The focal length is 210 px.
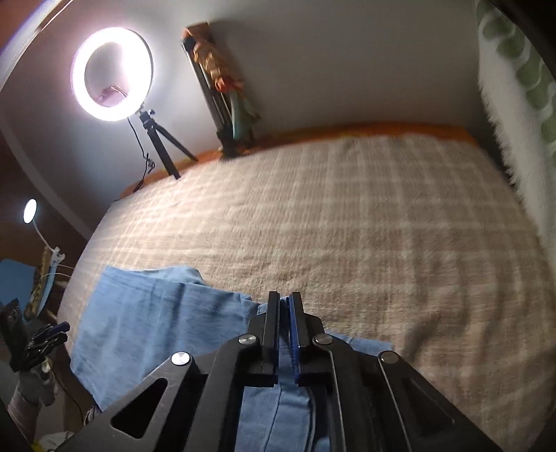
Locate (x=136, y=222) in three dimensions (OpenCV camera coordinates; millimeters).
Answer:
(-343, -43, 431)

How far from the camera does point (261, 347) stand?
72mm

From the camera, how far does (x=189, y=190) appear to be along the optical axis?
1.349 ft

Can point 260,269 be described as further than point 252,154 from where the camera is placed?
No

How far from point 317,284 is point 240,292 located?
8.2cm

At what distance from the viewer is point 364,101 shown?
1.097 feet

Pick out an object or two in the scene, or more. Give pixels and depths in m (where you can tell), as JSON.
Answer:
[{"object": "lit ring light", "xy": [112, 75]}, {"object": "pants", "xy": [156, 313], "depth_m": 0.236}]

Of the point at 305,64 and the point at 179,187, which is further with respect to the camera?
the point at 179,187

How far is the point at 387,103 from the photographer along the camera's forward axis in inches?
12.61

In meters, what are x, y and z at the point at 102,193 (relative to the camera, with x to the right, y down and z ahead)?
(-0.847, -0.222, 0.750)

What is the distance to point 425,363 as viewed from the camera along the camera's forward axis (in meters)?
0.12

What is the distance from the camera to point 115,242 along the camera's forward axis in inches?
16.69

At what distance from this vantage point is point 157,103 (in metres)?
0.40

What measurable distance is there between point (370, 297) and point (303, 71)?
0.40m

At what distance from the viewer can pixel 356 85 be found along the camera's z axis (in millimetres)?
312

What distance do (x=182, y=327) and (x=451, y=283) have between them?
283 millimetres

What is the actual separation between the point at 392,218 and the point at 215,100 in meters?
0.37

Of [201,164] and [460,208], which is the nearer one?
[460,208]
